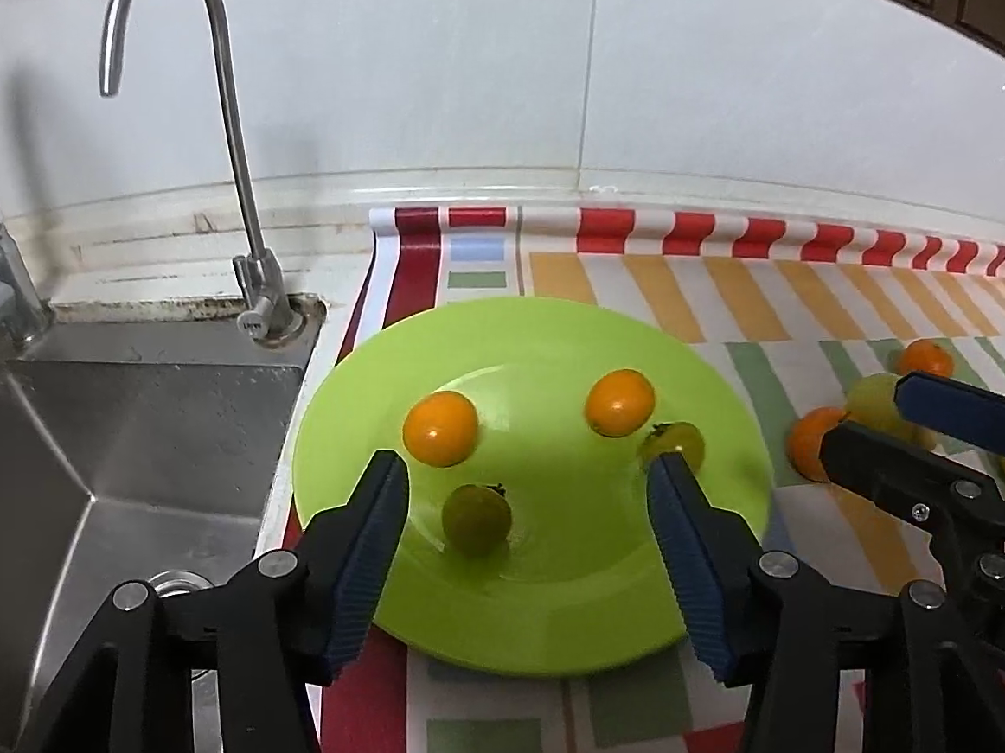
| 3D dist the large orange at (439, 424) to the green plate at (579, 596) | 0.093 m |
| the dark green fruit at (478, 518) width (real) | 0.027 m |
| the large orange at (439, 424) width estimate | 0.034 m |
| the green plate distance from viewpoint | 0.188 m |
